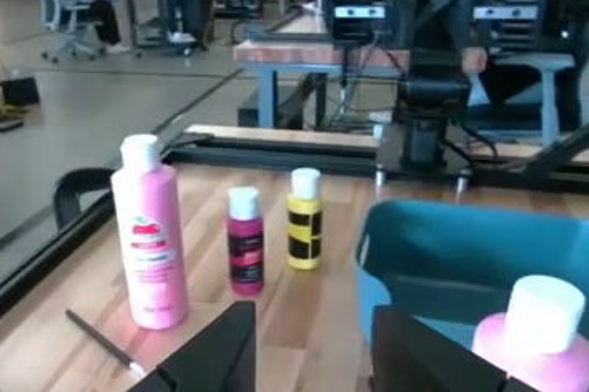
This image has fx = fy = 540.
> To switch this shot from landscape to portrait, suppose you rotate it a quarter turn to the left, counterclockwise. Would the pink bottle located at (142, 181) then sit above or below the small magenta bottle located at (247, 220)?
Below.
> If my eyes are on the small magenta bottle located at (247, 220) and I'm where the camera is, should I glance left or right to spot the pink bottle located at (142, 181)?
Left.
